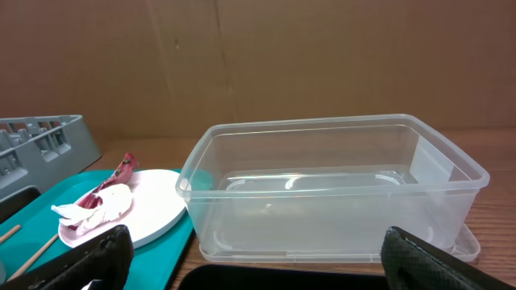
**Estimate the distance from the camera to the tub at (330, 189). No need to be exact.**
10 inches.

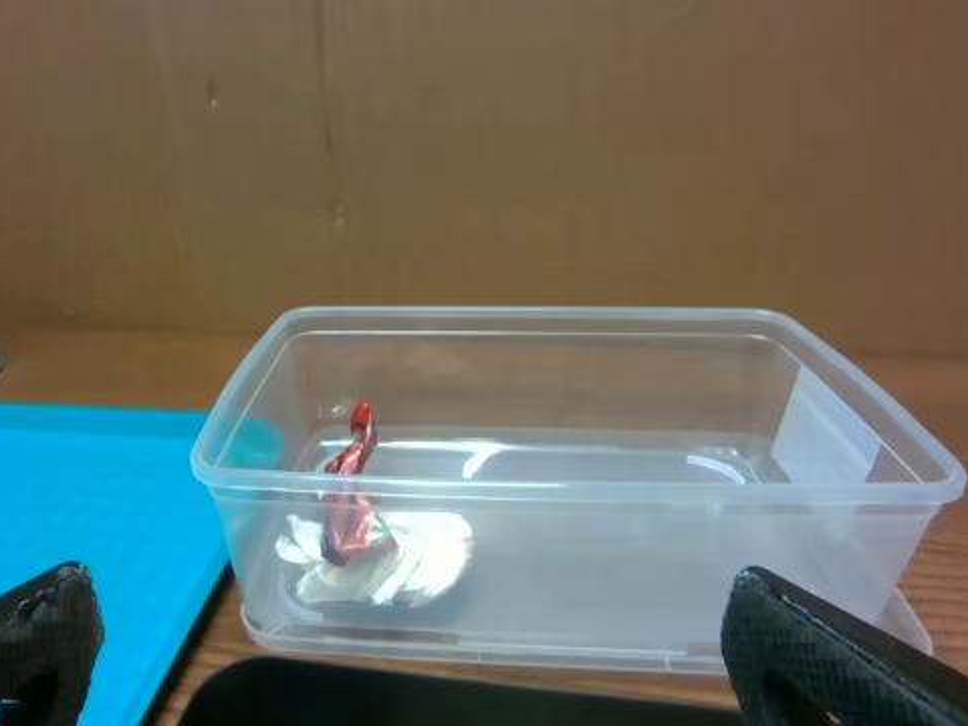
**Estimate the distance from the camera to the tub at (577, 404). No need to be exact.**
17 inches.

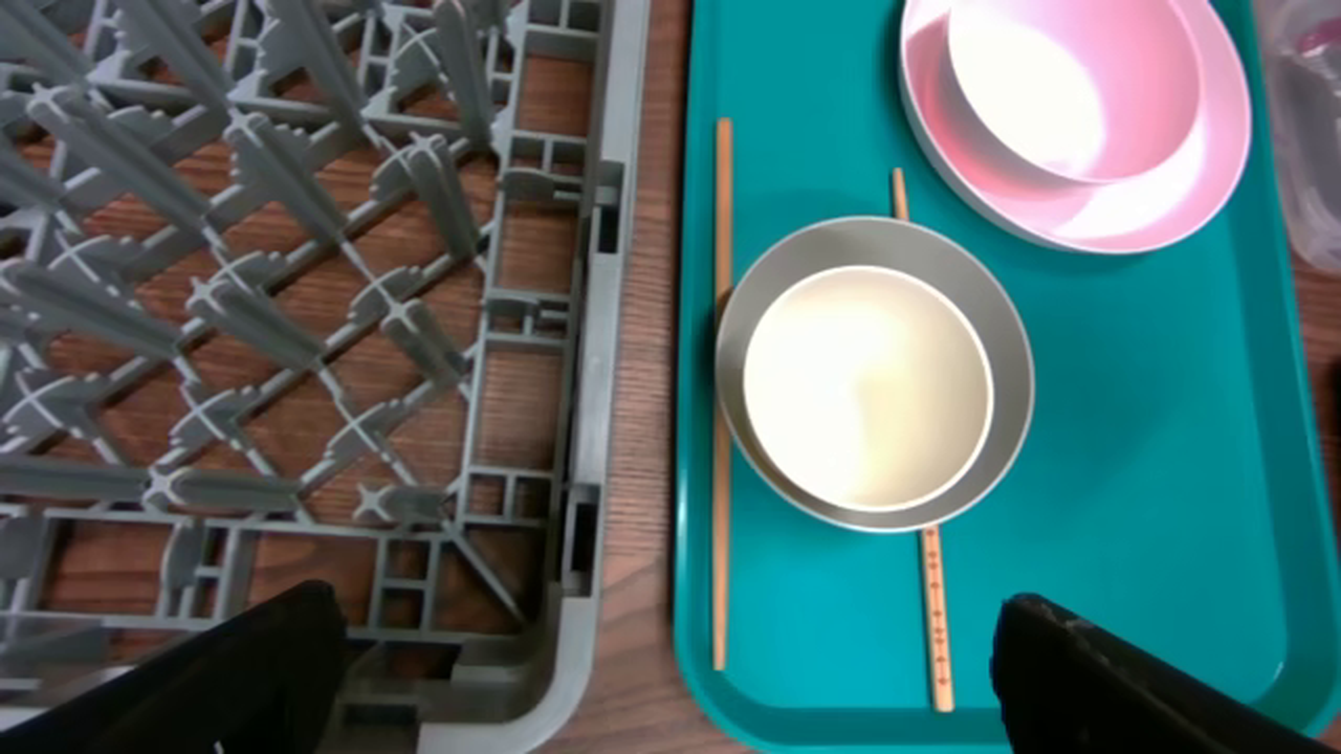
**Estimate the distance from the camera to the small pale pink dish at (1050, 84). No need to be exact.**
14 inches.

